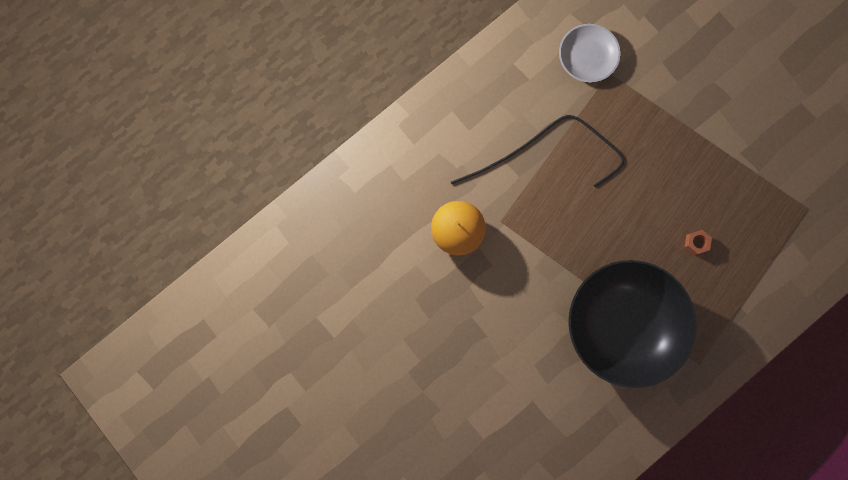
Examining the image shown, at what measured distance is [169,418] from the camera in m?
1.035

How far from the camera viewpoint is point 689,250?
103.9cm

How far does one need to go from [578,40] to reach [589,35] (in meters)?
0.018

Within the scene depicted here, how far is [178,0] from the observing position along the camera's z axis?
6.935 ft

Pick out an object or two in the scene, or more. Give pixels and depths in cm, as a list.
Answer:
- nut (705,242): 103.2 cm

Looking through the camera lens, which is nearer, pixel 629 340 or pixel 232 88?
pixel 629 340

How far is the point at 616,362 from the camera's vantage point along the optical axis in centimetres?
101.2

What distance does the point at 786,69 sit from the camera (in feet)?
3.521

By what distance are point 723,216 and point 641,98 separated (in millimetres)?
218

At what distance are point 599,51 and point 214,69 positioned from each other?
4.486ft

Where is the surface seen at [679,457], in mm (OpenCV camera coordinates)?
(537, 457, 1458)

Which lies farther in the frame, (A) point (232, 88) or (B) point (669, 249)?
(A) point (232, 88)

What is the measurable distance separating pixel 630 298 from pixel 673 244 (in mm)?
106

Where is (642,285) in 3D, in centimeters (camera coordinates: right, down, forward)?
(32.2, 6.7, 102.2)

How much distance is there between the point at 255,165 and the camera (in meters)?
2.043

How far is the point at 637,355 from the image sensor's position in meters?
1.018

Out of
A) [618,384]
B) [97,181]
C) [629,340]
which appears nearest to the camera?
[618,384]

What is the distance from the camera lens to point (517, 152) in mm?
1070
